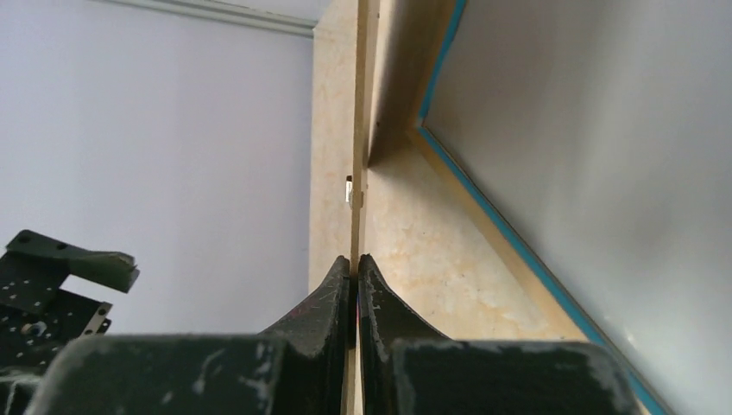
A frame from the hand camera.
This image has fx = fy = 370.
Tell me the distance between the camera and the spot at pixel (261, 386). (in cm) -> 3.1 cm
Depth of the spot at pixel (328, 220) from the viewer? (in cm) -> 70.0 cm
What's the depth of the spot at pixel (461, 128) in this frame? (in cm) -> 31.9 cm
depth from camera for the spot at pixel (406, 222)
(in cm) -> 41.5 cm
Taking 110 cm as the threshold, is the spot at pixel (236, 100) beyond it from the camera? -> no
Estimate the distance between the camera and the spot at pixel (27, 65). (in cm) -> 69.2 cm
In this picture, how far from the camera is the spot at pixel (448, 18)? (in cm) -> 32.7 cm
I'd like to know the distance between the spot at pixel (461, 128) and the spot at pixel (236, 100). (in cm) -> 64.9 cm
